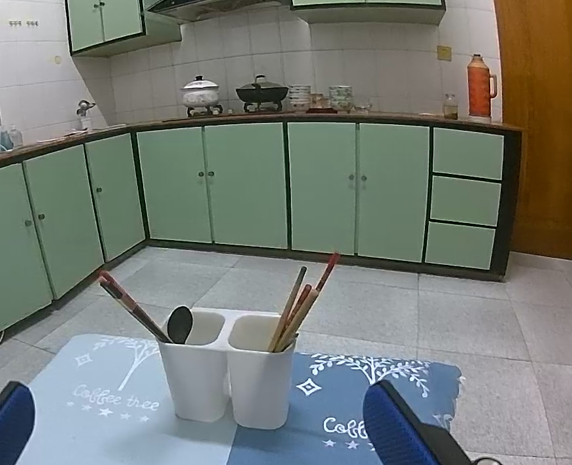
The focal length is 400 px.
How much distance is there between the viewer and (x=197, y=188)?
2.25 m

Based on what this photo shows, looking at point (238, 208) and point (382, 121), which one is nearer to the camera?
point (382, 121)

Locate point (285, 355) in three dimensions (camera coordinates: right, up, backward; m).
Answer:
(0.002, -0.123, -0.394)

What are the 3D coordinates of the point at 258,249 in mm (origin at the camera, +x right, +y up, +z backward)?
(-155, -96, -2269)

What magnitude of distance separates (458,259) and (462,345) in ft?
2.06

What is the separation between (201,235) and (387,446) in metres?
2.31

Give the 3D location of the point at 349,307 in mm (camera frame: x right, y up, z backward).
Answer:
(284, -318, -1727)

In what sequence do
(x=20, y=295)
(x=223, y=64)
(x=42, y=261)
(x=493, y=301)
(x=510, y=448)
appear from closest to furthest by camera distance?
1. (x=510, y=448)
2. (x=20, y=295)
3. (x=42, y=261)
4. (x=493, y=301)
5. (x=223, y=64)

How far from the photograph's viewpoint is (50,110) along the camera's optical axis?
2169 millimetres

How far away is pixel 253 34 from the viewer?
2.37 meters

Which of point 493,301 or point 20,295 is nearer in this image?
point 20,295

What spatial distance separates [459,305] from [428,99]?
1.22 meters

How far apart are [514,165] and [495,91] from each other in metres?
0.46

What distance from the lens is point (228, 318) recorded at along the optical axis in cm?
44.6

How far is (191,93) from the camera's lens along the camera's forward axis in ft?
7.42

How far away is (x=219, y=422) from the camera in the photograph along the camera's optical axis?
0.44m

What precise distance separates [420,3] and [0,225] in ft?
7.18

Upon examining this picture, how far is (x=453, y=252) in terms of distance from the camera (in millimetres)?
1943

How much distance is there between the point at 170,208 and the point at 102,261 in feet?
1.75

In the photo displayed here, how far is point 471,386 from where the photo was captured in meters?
1.20

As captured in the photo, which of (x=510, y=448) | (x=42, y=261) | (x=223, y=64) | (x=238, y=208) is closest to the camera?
(x=510, y=448)

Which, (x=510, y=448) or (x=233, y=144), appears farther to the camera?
(x=233, y=144)

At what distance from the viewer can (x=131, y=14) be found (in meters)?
2.07
